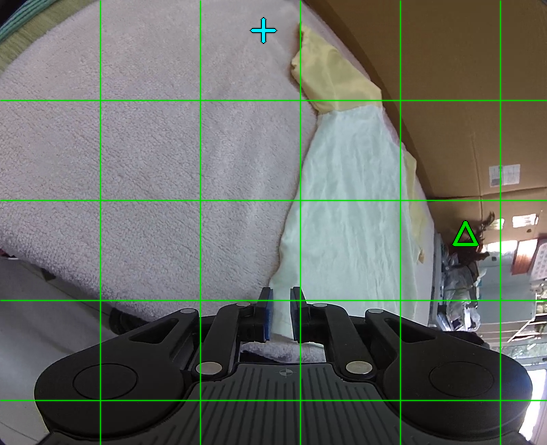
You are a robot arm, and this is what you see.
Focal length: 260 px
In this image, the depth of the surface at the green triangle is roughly 70.8 centimetres.
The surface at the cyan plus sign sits 23.2 centimetres from the camera.
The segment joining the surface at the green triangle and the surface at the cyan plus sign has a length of 83.4 centimetres.
